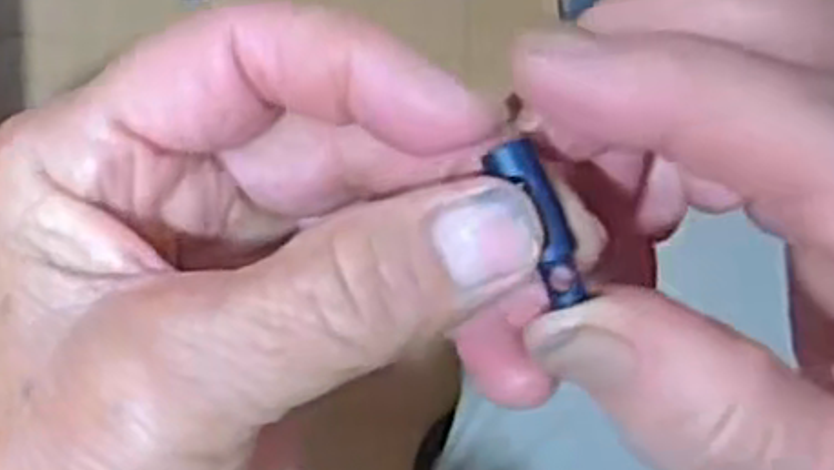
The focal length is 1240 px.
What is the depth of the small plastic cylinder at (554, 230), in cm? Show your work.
Edge pixels: (501, 143), (580, 305)
Physical size ≈ 2.6 cm
Size in pixels = √((580 − 501)² + (305 − 143)²) = 180 px
Depth = focal length × physical size / size in pixels = 1240 × 2.6 / 180 = 17.9 cm
